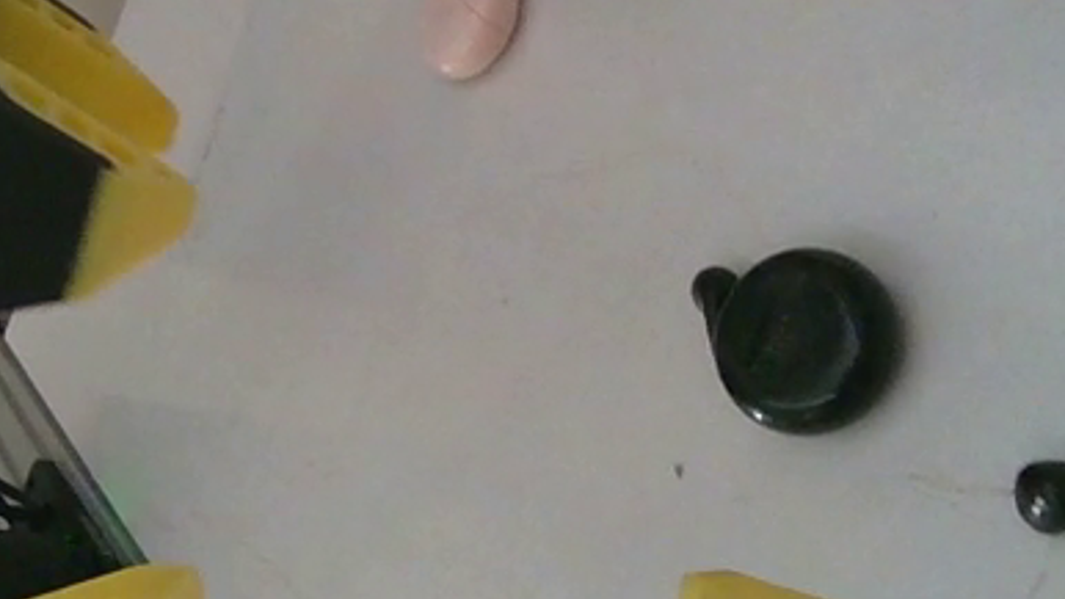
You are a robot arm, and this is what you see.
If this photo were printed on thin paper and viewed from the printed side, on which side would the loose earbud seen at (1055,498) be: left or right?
Right.
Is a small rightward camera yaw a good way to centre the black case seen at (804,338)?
Yes.
